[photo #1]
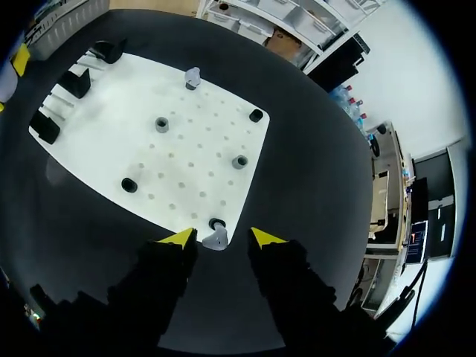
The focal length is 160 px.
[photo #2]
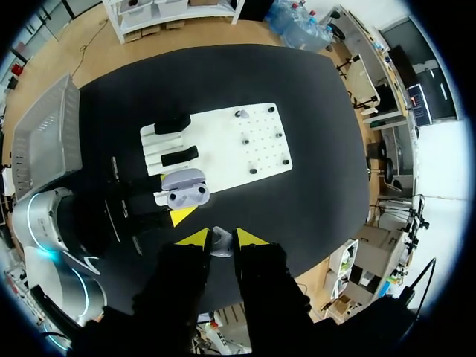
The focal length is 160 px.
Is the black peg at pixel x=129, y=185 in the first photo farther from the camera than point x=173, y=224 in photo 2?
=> No.
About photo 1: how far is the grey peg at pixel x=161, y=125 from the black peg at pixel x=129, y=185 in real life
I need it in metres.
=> About 0.060 m.
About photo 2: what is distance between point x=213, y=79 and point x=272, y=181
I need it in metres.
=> About 0.260 m.
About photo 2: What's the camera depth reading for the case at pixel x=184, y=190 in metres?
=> About 0.167 m.
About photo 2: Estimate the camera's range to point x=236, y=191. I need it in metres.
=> About 0.313 m.
